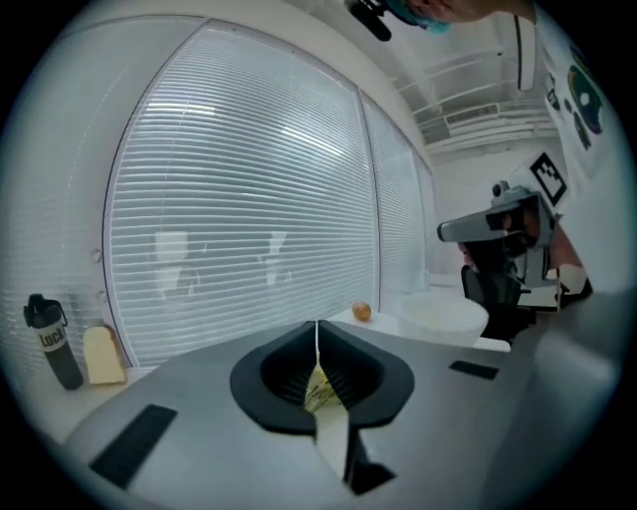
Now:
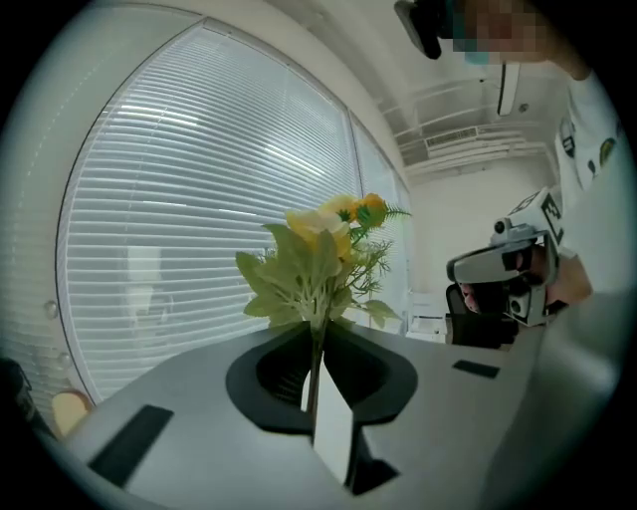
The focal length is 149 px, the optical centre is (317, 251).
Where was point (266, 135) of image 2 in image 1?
[279, 119]
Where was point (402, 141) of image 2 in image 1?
[422, 119]
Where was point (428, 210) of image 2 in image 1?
[450, 190]
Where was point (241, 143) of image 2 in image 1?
[254, 125]
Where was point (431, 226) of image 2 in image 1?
[453, 207]
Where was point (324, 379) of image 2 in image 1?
hidden
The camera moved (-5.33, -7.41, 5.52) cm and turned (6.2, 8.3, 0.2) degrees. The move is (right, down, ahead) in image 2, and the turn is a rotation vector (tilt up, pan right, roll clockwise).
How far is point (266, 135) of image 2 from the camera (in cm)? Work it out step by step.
Match in image 1: (279, 119)
Lens distortion: too large to triangulate
Depth by eye ~ 40.5 cm
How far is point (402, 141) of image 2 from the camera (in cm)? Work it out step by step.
Match in image 1: (422, 119)
Lens distortion: too large to triangulate
Depth by eye ~ 222.0 cm
